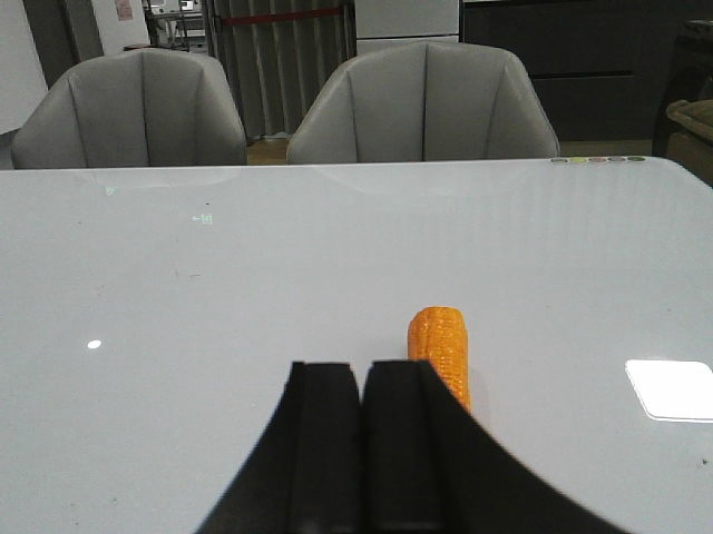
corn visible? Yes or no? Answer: Yes
